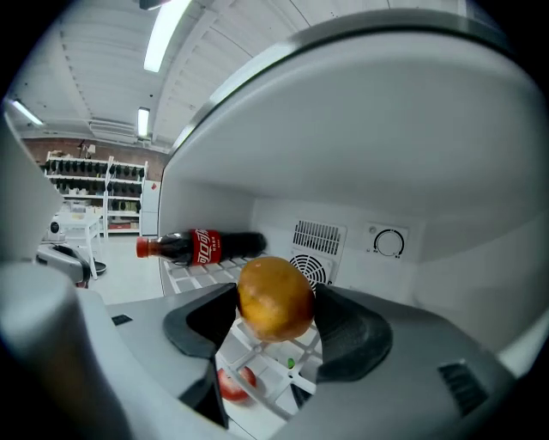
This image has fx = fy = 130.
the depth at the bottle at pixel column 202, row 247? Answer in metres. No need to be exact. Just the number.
0.18

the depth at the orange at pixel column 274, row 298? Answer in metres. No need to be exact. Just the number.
0.08

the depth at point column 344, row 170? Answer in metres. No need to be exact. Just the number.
0.07

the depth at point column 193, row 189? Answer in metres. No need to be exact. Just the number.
0.21

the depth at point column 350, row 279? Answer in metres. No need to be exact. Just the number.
0.18

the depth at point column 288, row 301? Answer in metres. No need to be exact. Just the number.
0.08

